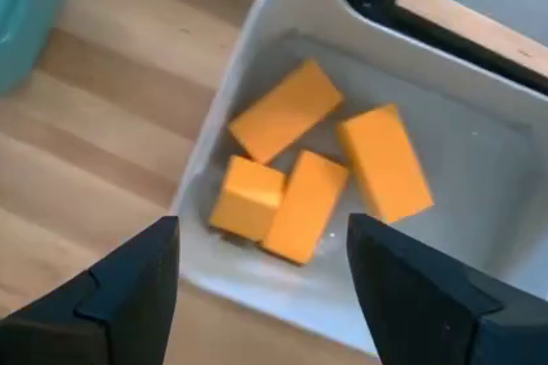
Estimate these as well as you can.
Relative to the white-grey bin at pixel column 529, row 157, the gripper is on the left.
In this picture, the white-grey bin at pixel column 529, row 157 is positioned, with respect to the orange cube at pixel column 247, row 204, to the right.
